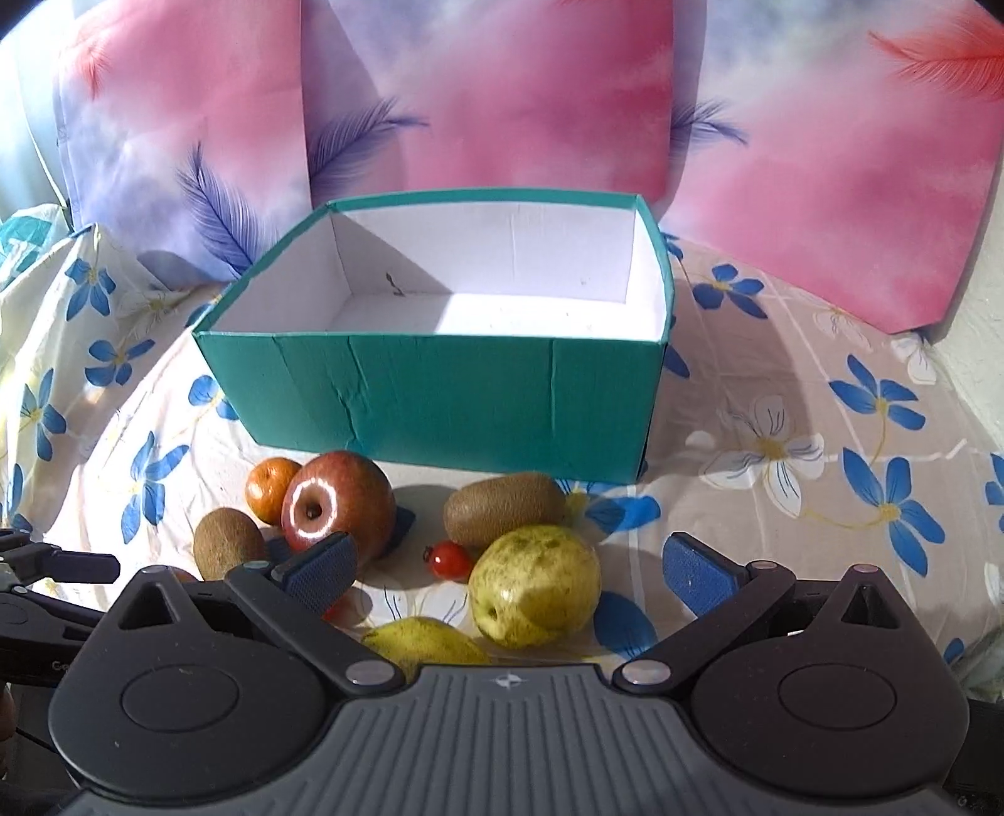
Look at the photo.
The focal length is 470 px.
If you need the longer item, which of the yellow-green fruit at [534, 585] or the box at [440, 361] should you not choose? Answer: The yellow-green fruit.
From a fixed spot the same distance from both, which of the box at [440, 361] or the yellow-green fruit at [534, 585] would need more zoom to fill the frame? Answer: The yellow-green fruit.
